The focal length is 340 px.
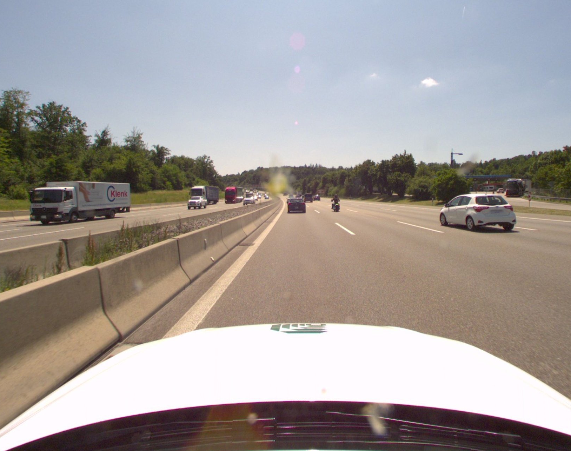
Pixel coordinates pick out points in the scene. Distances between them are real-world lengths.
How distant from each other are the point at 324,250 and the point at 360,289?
4053 millimetres

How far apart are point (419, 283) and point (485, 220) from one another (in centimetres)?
868

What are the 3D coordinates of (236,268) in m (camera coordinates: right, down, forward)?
(-1.07, 0.90, 7.55)

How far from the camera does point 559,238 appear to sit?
10.8 meters

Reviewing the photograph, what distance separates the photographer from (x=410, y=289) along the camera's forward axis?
5.53 metres

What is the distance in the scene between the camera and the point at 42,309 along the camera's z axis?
2946 mm

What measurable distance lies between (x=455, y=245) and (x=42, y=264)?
390 inches

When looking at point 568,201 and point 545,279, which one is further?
point 568,201

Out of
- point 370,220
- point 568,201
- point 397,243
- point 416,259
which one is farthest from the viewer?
point 568,201

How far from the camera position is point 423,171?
232 feet

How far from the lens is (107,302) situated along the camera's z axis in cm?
393

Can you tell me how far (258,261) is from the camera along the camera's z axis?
8284mm

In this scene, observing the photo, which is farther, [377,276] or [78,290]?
[377,276]

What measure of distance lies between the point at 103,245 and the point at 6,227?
833 inches

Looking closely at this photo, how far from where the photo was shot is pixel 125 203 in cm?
3123

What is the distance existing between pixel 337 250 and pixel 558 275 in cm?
496

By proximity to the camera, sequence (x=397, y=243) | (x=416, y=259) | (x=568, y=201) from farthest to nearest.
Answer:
(x=568, y=201), (x=397, y=243), (x=416, y=259)

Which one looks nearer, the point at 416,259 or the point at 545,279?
the point at 545,279

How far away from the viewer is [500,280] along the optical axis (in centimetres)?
595

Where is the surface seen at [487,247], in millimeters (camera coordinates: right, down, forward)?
(5619, 589, 9411)

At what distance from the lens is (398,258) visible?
8.23 m

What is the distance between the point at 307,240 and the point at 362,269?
480 cm

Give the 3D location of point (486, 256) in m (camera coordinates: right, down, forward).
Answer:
(4.78, 0.72, 8.07)
